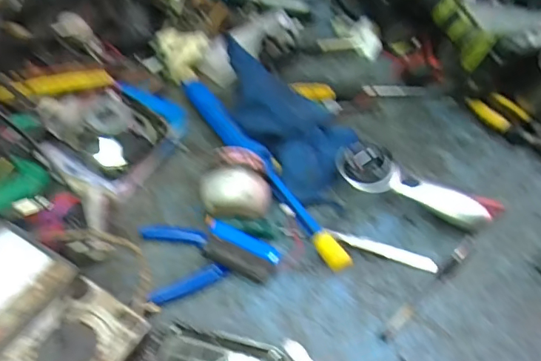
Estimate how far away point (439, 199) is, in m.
0.477
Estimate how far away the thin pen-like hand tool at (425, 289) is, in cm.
44.6
